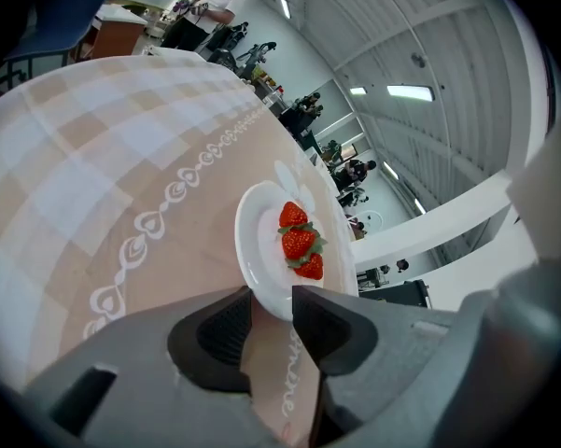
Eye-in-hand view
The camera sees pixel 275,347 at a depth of 10.4 cm.
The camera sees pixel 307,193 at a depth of 29.9 cm.
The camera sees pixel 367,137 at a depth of 429.2 cm.
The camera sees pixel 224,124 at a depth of 15.8 cm.
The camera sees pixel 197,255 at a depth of 8.7 cm.
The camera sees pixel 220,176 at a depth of 12.7 cm.
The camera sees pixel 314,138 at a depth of 441.5 cm.
